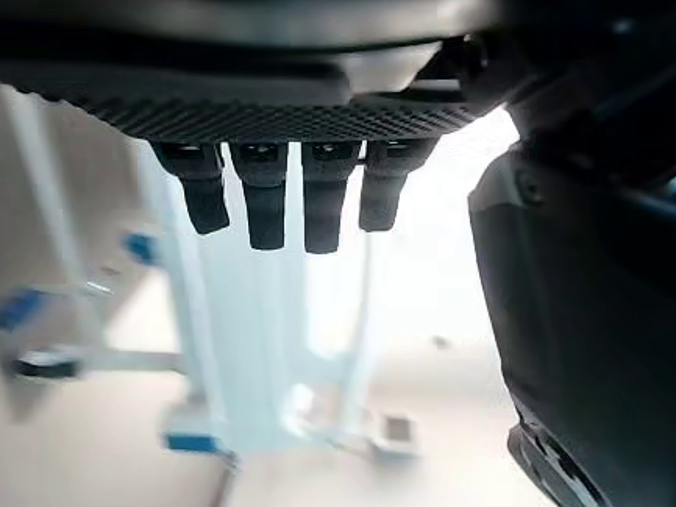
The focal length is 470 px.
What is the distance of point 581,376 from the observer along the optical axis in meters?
0.062

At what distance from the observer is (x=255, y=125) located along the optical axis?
0.265ft

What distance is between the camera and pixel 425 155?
0.374 feet

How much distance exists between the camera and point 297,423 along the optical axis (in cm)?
69.8

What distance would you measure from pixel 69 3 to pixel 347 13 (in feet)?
0.094

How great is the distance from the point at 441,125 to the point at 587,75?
2.6cm

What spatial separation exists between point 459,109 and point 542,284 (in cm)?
2.8

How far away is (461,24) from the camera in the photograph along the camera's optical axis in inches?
2.10

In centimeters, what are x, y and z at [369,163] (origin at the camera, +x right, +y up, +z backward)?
(0.8, 2.4, -13.0)

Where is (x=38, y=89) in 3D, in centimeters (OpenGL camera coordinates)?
(-3.8, 2.1, -6.1)

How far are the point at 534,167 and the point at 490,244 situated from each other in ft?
0.043

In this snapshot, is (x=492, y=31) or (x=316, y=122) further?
(x=316, y=122)

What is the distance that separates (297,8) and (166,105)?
0.092ft

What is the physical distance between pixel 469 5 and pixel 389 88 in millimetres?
15

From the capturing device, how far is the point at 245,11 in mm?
51

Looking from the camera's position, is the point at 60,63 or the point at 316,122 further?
the point at 316,122

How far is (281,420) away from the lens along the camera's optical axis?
2.292ft

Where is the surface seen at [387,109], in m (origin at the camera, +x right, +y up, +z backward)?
(0.007, 0.021, -0.074)

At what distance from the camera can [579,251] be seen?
0.057 metres

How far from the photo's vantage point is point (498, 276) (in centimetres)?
6.9

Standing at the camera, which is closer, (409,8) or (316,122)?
(409,8)
